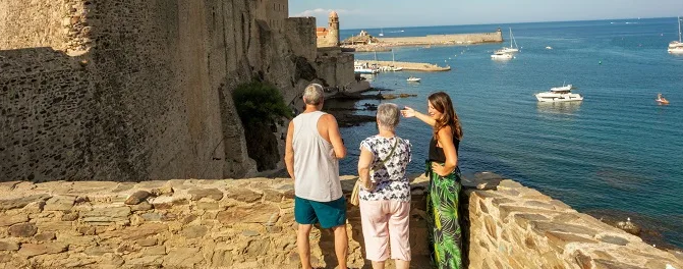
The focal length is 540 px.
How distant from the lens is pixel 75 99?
9.58 m

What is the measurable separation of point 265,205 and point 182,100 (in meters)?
11.2

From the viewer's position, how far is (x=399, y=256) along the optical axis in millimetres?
5055

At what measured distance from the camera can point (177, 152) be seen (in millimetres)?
15082

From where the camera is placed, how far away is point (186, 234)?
5598mm

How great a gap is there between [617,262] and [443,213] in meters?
1.74

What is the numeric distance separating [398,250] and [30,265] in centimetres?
379

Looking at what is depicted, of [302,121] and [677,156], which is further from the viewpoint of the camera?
[677,156]

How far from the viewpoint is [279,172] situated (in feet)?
91.8

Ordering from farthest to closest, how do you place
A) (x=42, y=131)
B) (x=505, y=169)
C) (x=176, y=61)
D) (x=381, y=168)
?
(x=505, y=169) > (x=176, y=61) > (x=42, y=131) > (x=381, y=168)

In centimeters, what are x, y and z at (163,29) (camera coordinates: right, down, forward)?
(-474, -280, 1424)

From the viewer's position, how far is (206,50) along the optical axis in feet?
64.8

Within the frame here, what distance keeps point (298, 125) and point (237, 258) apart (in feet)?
5.44

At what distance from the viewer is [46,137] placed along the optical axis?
8807 millimetres

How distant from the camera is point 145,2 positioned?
12.8 m

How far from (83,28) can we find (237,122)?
12.7 meters

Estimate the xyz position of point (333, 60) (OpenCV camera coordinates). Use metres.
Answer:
(-0.98, -8.64, 63.22)

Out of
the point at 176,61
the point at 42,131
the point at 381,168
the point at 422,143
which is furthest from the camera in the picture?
the point at 422,143

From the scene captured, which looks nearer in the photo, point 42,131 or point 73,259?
point 73,259

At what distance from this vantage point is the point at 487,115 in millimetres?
51571

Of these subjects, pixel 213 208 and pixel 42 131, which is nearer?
pixel 213 208

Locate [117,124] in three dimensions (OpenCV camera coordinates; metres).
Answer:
(-4.64, -0.20, 11.03)

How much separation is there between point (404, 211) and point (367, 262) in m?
1.04
